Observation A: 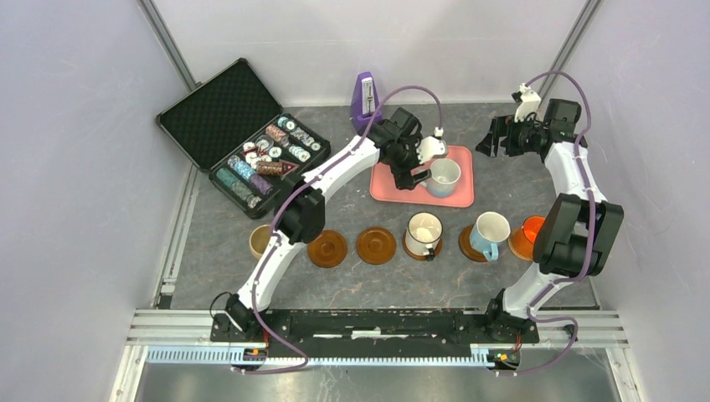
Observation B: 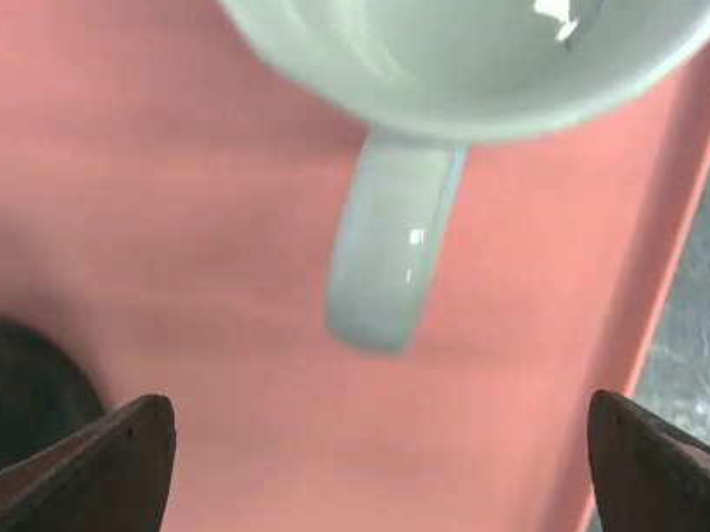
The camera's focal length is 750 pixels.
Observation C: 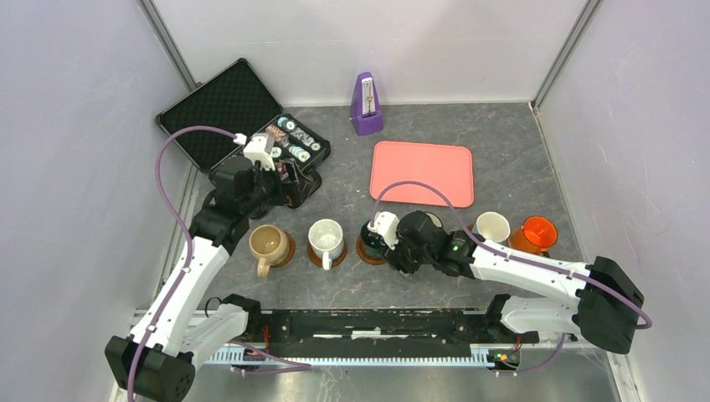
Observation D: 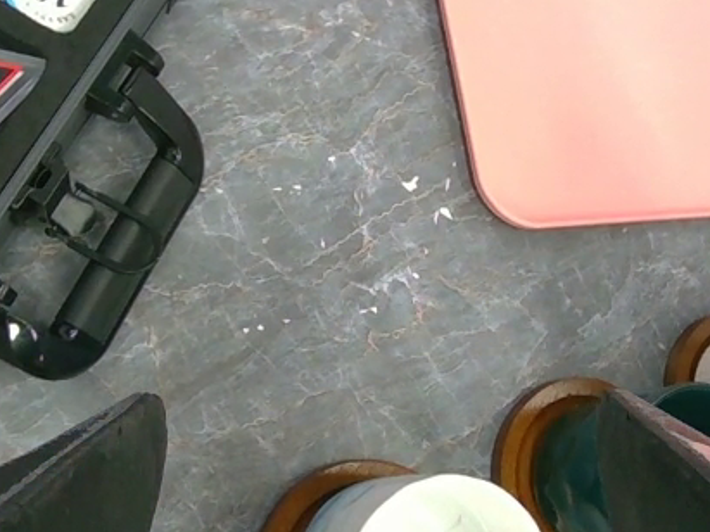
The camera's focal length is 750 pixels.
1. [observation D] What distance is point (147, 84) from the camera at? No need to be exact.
About 34 cm.
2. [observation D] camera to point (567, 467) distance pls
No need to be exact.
The depth is 36 cm.
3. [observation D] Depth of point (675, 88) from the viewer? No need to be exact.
It's 50 cm away.
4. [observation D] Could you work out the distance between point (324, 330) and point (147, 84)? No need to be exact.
Close to 14 cm.
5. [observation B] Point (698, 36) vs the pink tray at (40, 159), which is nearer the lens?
Point (698, 36) sits closer.
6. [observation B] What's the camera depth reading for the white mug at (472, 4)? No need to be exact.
The white mug at (472, 4) sits about 19 cm away.
